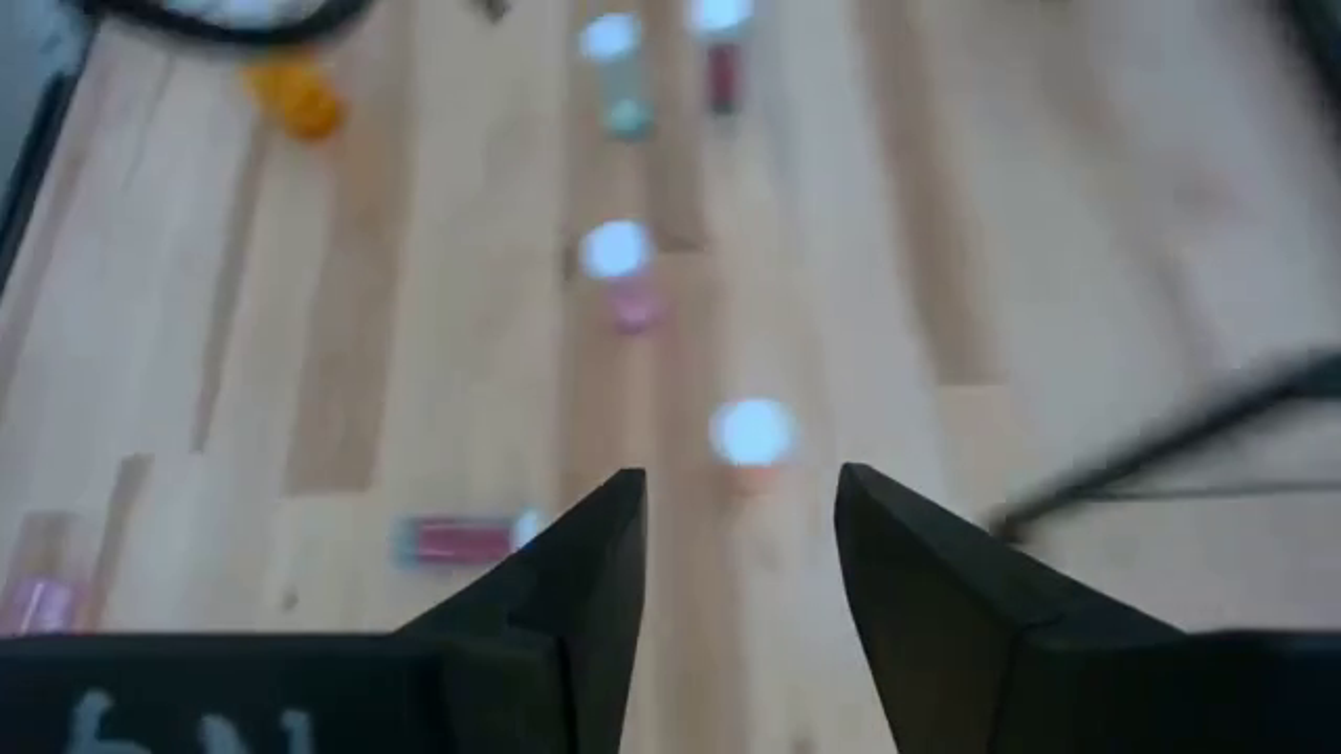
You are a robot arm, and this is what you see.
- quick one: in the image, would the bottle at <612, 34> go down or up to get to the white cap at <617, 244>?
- down
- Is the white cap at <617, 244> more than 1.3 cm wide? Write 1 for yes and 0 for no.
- 1
